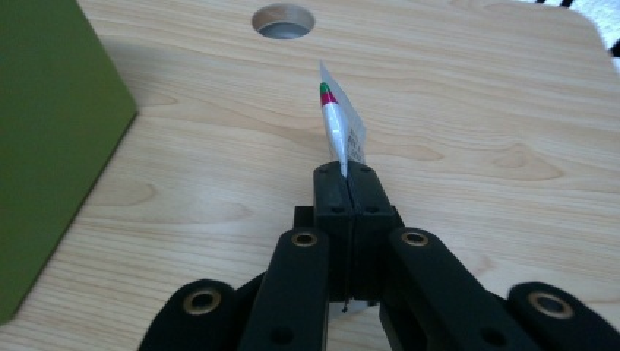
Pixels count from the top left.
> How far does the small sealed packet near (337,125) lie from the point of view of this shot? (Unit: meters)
0.117 meters
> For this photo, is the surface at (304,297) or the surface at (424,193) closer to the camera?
the surface at (304,297)
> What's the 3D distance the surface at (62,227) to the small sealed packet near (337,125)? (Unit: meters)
0.134 meters
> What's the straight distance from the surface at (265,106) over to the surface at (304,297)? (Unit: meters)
0.159 meters
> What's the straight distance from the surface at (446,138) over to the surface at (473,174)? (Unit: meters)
0.027 meters
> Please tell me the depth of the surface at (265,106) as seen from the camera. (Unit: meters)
0.199 meters
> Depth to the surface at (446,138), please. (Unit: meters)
0.190 meters
